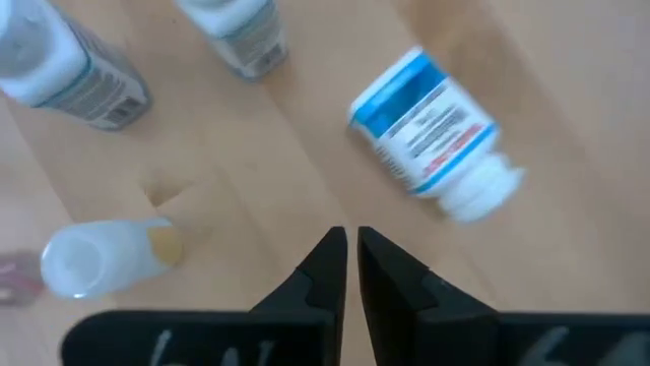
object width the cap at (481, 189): 2cm
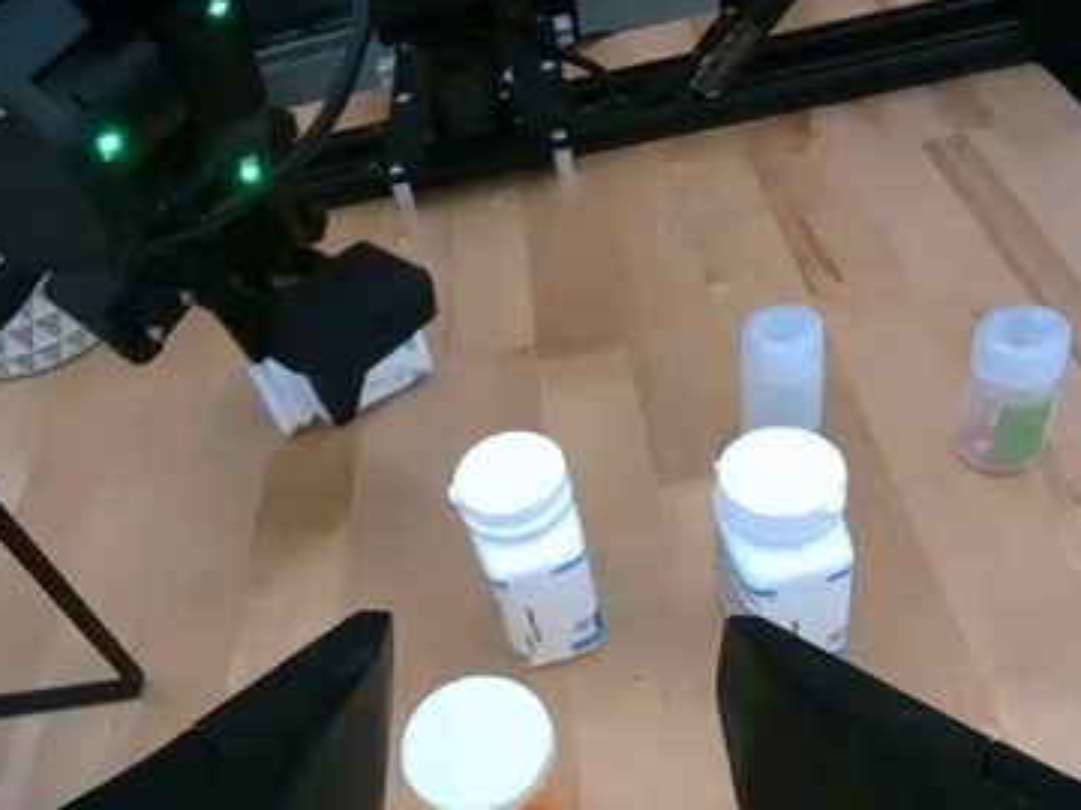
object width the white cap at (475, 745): 4cm
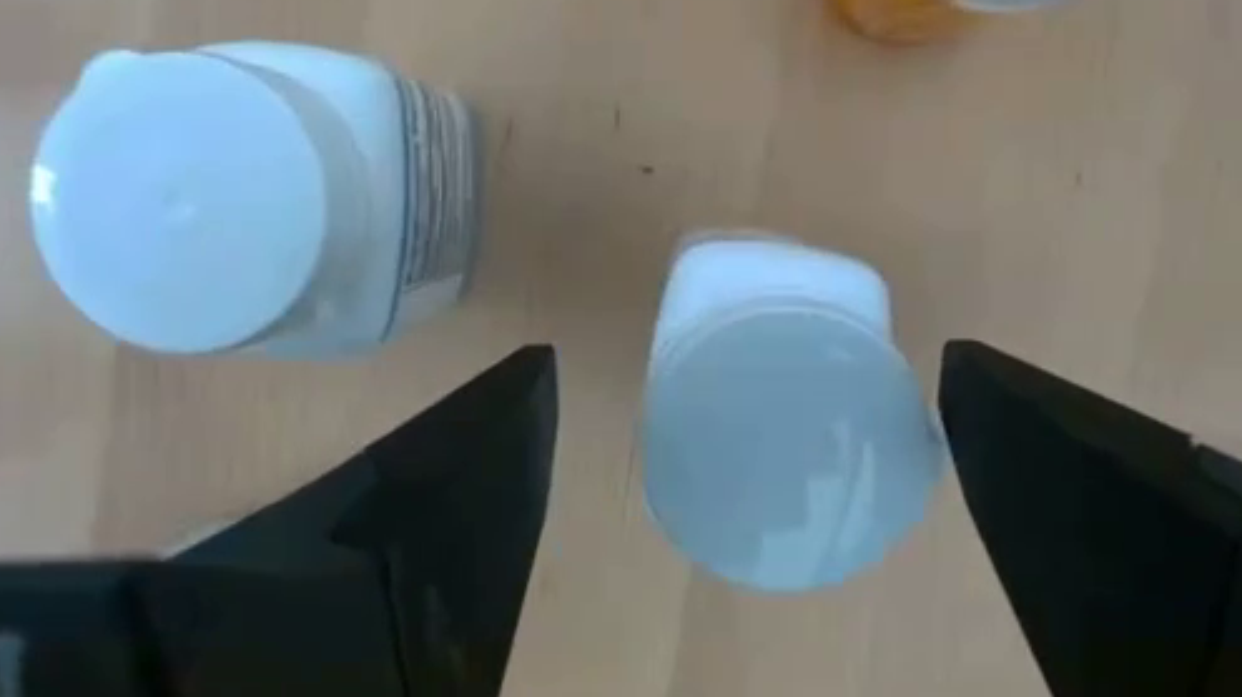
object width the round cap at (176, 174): 4cm
